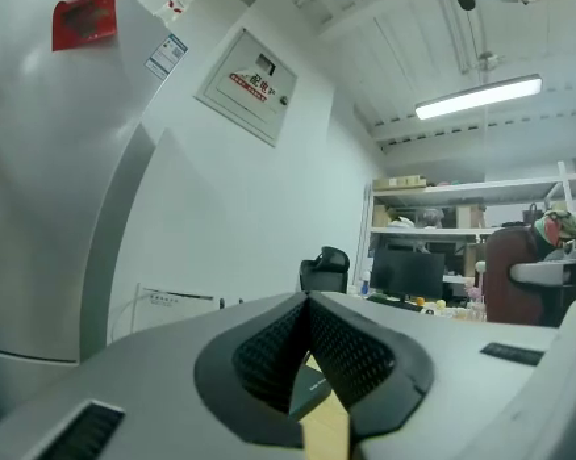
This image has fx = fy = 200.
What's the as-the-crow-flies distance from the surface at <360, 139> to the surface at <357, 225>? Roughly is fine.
I'd say 1.1m.

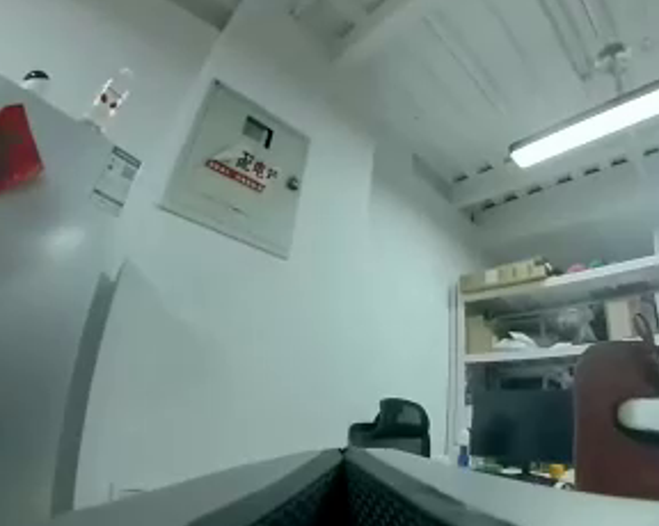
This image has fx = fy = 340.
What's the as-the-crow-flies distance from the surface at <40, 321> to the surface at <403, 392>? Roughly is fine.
I'd say 1.8m.

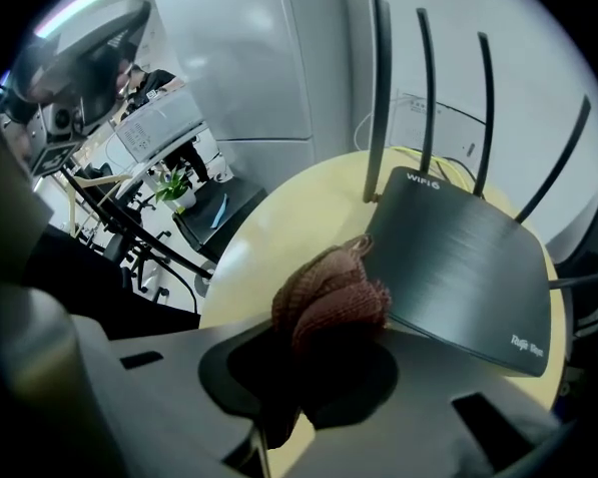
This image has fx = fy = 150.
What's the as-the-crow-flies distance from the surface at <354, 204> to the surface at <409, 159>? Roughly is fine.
I'd say 0.2m.

